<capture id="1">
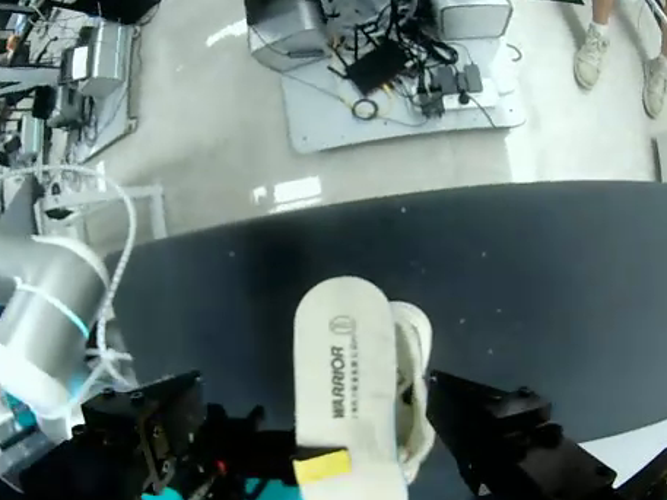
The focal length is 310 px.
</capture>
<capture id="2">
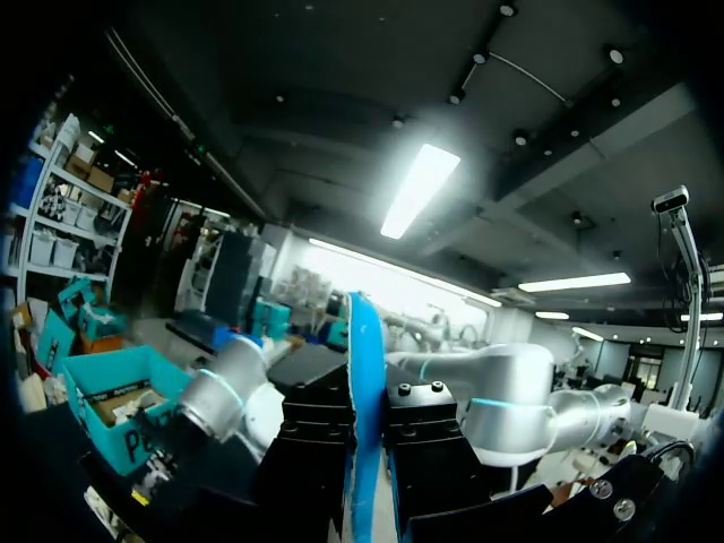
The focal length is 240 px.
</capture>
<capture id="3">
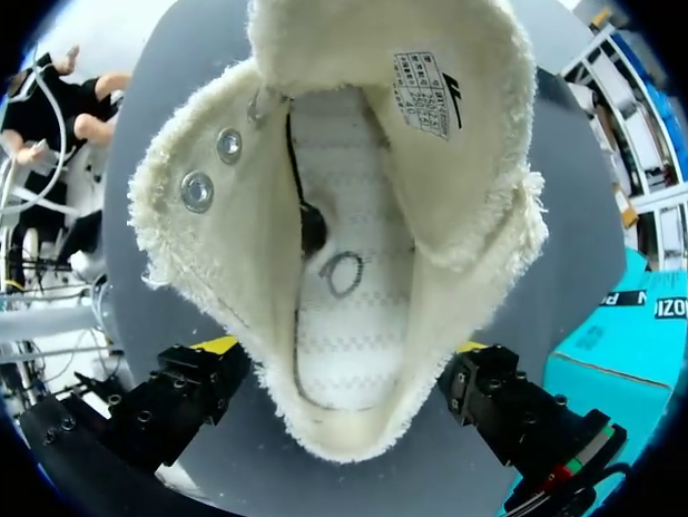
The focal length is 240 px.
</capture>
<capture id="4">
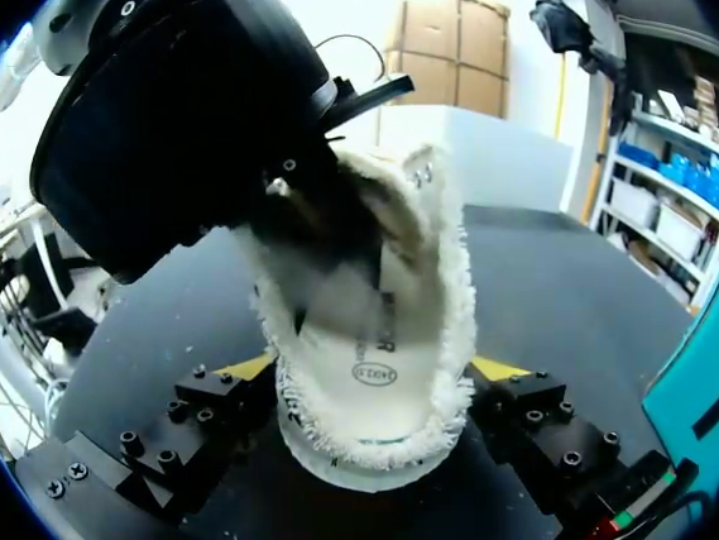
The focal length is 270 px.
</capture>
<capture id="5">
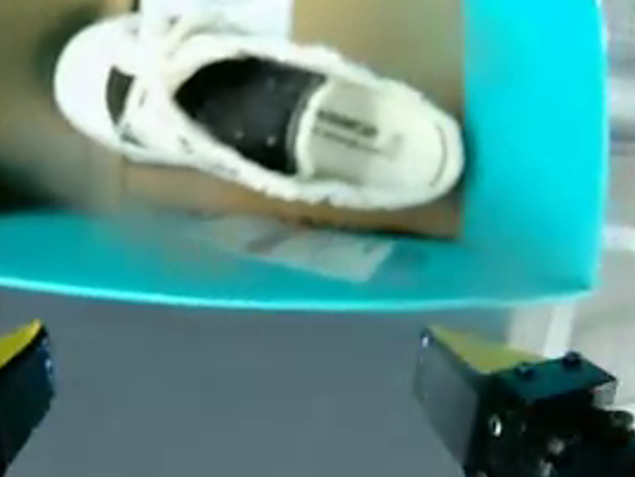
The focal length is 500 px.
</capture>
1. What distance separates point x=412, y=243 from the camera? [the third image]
Roughly 0.131 m.
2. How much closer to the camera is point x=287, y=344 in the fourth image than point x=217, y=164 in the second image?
2.865 m.
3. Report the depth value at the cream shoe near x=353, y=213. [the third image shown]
Roughly 0.135 m.
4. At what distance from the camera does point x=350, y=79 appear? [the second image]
Roughly 1.668 m.
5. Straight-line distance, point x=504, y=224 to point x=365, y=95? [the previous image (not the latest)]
Roughly 0.306 m.
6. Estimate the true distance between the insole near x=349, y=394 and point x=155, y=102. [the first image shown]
Roughly 1.681 m.
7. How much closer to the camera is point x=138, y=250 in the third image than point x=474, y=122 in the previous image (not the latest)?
0.180 m.
